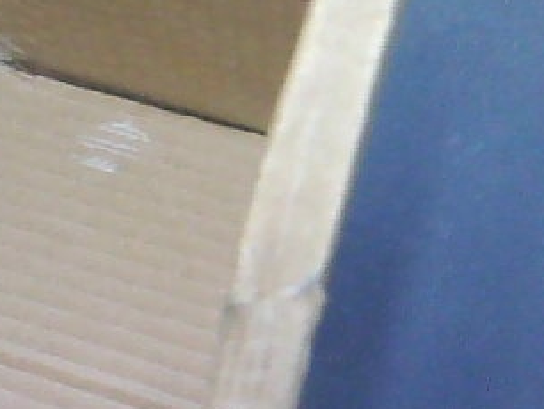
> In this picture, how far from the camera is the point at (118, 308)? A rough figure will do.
30 centimeters from the camera.
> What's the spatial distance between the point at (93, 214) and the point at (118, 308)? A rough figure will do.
About 4 centimeters, straight-line.
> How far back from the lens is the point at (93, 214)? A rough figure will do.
32 centimeters.
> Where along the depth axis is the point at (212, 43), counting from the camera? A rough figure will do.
It's 29 centimeters away.
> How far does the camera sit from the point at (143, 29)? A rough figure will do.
Depth: 30 centimeters.
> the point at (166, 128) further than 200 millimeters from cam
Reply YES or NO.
YES.
